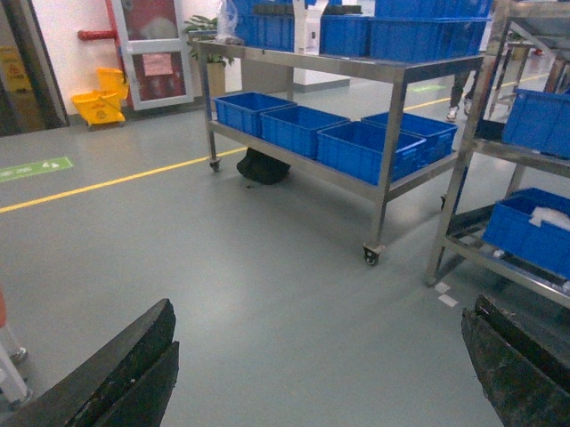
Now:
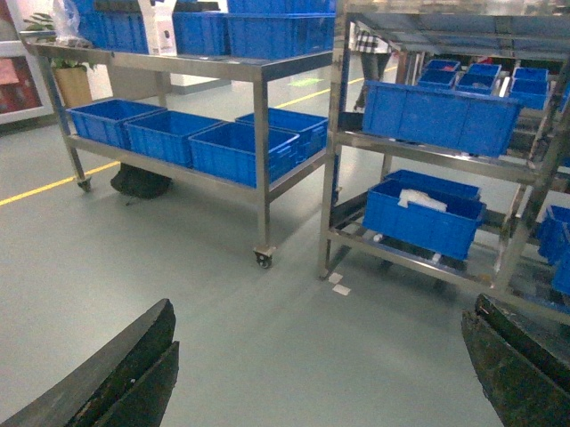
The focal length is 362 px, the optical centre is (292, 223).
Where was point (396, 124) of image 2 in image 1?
[544, 136]
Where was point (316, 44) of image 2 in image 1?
[459, 49]
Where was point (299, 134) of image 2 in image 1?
[426, 139]
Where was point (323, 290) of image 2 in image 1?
[428, 297]
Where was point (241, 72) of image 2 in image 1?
[383, 73]
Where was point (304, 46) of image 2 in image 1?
[446, 51]
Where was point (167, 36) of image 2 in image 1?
[313, 37]
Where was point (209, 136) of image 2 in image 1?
[336, 132]
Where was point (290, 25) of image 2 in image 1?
[436, 29]
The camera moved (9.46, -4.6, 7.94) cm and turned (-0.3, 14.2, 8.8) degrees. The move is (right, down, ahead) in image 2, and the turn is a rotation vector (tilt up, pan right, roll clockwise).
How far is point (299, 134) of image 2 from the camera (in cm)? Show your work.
Match in image 1: (426, 139)
Lens distortion: small
Corrected for the turn = (426, 139) rotated by (0.3, -14.2, -8.8) degrees = (318, 130)
Disparity in x = 318 - 299 = 19 px
Pixels from centre = 318 - 292 = 26 px
Depth = (focal length * move right - pixels from centre * move ahead) / disparity = (362 * 9.46 - 26 * 7.94) / 19 = (3424.52 - 206.44) / 19 = 3218.08 / 19 = 169.4 cm
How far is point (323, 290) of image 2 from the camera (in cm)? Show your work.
Match in image 1: (428, 297)
Lens distortion: small
Corrected for the turn = (428, 297) rotated by (0.3, -14.2, -8.8) degrees = (342, 277)
Disparity in x = 342 - 323 = 19 px
Pixels from centre = 342 - 292 = 50 px
Depth = (focal length * move right - pixels from centre * move ahead) / disparity = (362 * 9.46 - 50 * 7.94) / 19 = (3424.52 - 397) / 19 = 3027.52 / 19 = 159.3 cm
